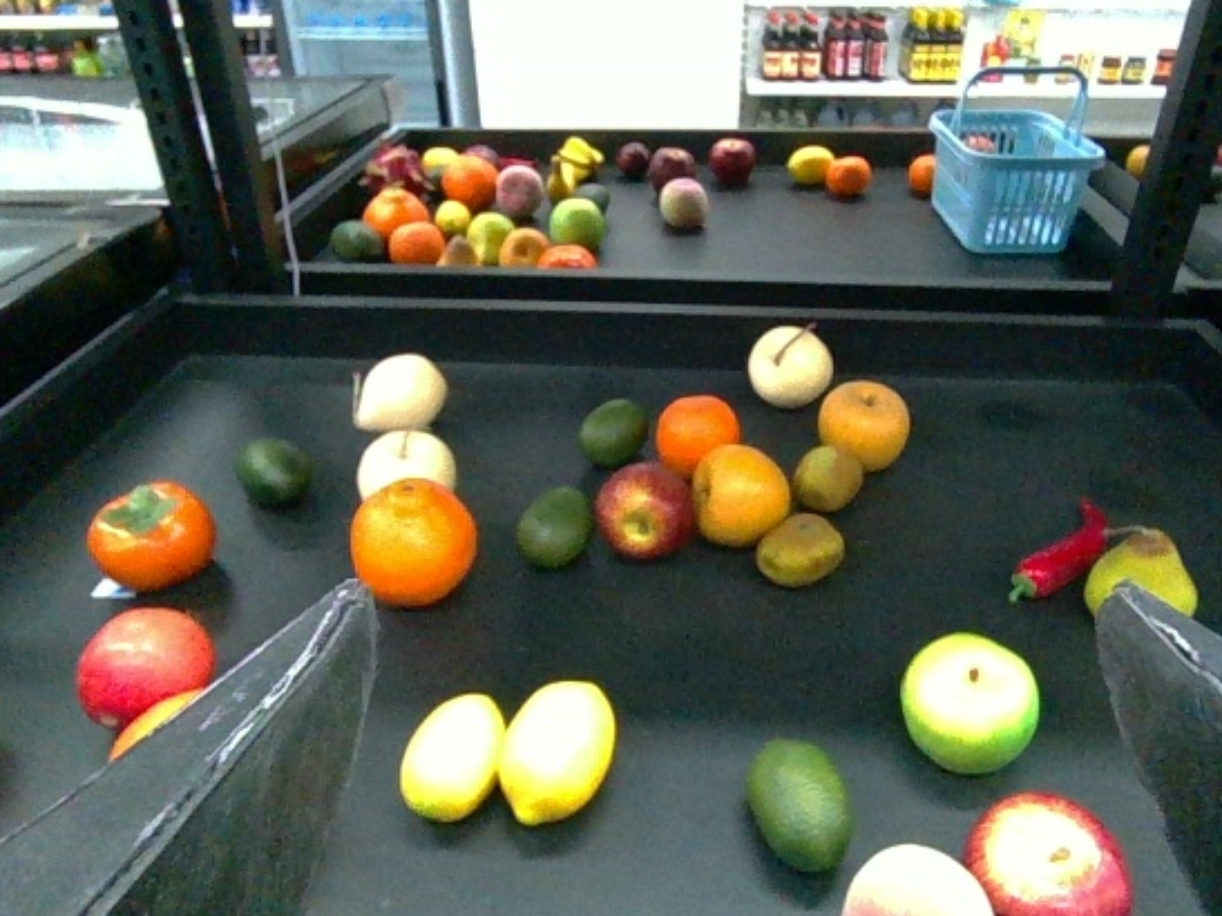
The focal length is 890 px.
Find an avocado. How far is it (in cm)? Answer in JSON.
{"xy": [798, 805], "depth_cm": 49.5}
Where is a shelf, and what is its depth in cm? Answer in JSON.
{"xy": [164, 432], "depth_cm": 90.1}
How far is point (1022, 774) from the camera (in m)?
0.559
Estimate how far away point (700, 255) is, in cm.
133.5
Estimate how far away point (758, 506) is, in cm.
71.7
